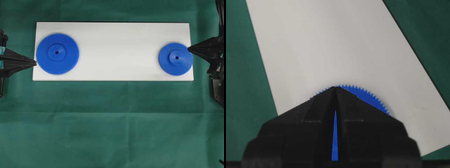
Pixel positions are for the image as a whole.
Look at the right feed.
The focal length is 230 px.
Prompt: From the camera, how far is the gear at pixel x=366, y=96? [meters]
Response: The distance between the lens and the gear at pixel x=366, y=96 is 0.328 m.

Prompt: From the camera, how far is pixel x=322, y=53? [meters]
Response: The distance between the lens and pixel x=322, y=53 is 0.367 m.

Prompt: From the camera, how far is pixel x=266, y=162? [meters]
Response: The distance between the lens and pixel x=266, y=162 is 0.062 m.

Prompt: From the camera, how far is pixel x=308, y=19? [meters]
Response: The distance between the lens and pixel x=308, y=19 is 0.397 m.

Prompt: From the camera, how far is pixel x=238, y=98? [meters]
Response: The distance between the lens and pixel x=238, y=98 is 0.343 m.

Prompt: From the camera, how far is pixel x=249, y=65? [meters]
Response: The distance between the lens and pixel x=249, y=65 is 0.364 m.

